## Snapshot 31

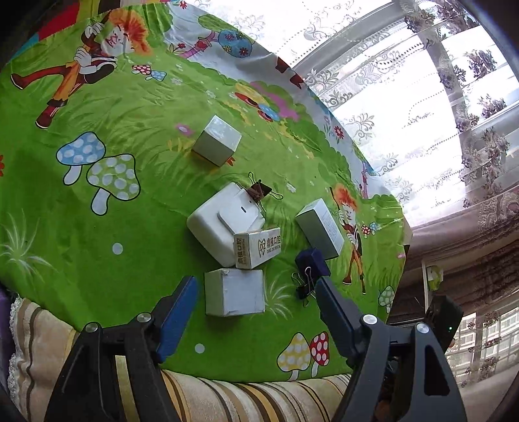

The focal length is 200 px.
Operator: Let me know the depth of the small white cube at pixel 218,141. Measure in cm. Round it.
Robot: The camera is 20cm from the small white cube at pixel 218,141.
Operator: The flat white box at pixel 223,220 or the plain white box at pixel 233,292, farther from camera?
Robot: That's the flat white box.
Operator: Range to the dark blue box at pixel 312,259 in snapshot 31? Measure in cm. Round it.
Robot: Its depth is about 25cm.
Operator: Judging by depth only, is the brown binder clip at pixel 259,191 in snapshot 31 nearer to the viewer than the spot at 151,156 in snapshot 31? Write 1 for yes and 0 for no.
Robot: 0
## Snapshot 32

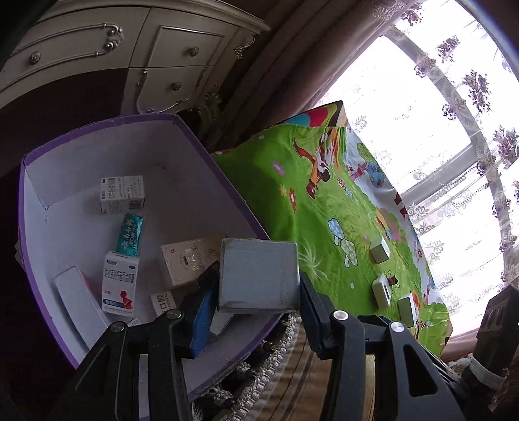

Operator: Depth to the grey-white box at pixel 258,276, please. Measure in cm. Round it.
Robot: Its depth is about 10cm.
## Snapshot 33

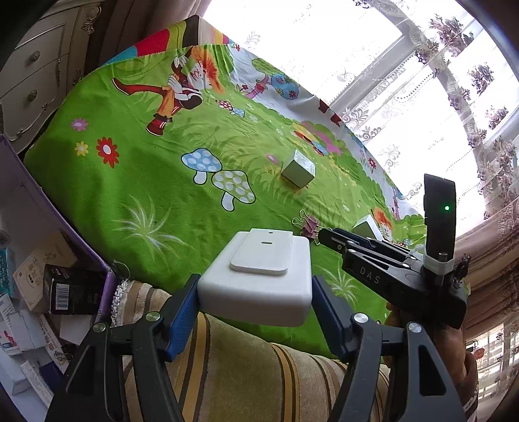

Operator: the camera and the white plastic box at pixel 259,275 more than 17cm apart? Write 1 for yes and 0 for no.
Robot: 0
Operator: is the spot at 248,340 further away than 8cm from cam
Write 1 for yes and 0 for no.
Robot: 1
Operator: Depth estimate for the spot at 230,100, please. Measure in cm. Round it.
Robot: About 35cm from the camera.
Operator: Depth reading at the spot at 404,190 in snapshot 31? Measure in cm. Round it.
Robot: Close to 72cm.
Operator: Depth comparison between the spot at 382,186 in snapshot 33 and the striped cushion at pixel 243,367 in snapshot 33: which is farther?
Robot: The spot at 382,186 in snapshot 33 is the farther one.
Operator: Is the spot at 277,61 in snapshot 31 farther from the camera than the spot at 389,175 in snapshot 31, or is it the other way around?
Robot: Farther: the spot at 389,175 in snapshot 31
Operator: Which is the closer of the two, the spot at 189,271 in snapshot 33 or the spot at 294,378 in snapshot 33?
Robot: The spot at 294,378 in snapshot 33, it seems.
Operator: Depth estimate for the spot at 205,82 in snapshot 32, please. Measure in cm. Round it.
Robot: The depth is 49cm.
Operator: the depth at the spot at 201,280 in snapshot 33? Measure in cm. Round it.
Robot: It's 10cm away.
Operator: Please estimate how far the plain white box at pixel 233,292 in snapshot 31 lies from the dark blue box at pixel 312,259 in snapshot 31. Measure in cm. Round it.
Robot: Just about 13cm.
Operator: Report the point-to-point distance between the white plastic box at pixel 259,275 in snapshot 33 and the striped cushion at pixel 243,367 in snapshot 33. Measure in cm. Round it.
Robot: 6cm
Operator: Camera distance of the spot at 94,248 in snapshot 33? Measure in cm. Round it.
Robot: It's roughly 13cm from the lens.
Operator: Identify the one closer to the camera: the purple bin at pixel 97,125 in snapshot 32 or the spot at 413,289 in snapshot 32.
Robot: That's the purple bin at pixel 97,125 in snapshot 32.
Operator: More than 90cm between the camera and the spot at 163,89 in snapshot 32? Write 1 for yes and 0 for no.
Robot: 0
